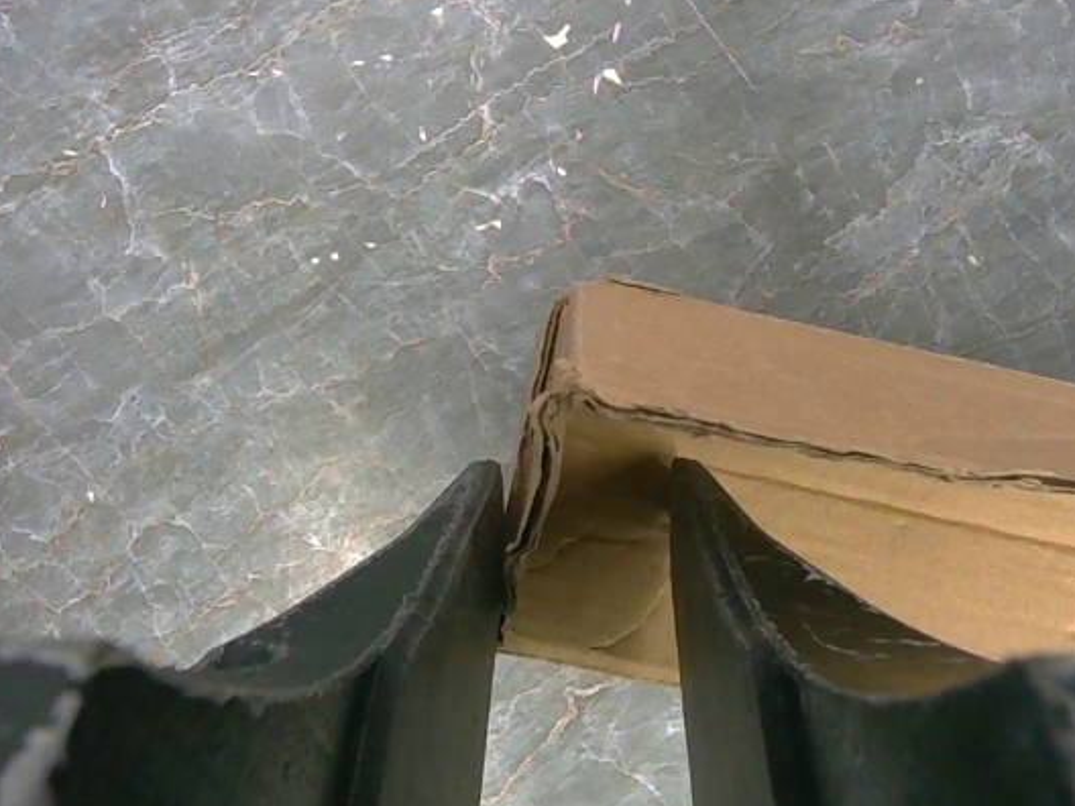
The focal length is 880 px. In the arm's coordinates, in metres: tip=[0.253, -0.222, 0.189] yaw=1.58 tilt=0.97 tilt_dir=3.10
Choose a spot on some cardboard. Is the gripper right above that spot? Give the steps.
Cardboard: at (1047, 513)
Going straight down, the gripper lands at: (584, 483)
Error right in the image ≈ 0.087 m
Error up in the image ≈ -0.007 m
Image right, in the arm's axes = (cos(yaw), sin(yaw)) = (cos(1.58), sin(1.58)) = (-0.009, 1.000)
Image up, in the arm's axes = (-sin(yaw), cos(yaw)) = (-1.000, -0.009)
Move = error right × image right + error up × image up = 0.087 × (-0.009, 1.000) + (-0.007) × (-1.000, -0.009) = (0.006, 0.087) m
New position = tip + move = (0.253, -0.222) + (0.006, 0.087) = (0.259, -0.135) m
Distance to move = √(0.006² + 0.087²) = 0.087 m
Lined up (within 0.02 m)? 0.087 ≥ 0.02, so no
